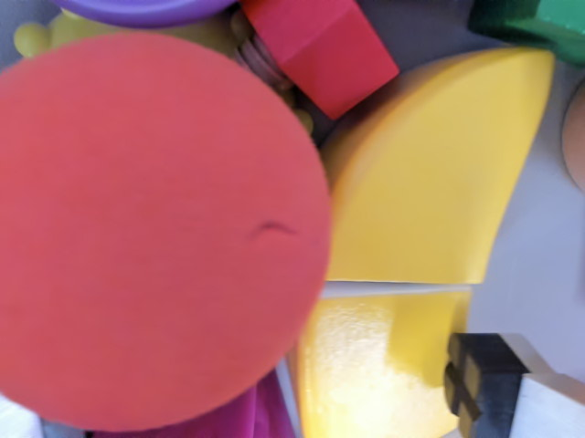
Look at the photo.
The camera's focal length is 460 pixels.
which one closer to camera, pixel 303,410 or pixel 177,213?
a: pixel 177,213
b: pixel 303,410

a

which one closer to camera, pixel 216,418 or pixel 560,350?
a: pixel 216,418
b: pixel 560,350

a

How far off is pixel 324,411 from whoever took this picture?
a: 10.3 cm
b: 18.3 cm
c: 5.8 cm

a

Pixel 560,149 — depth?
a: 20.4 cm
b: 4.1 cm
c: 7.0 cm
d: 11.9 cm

d

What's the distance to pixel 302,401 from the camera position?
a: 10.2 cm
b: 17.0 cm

a

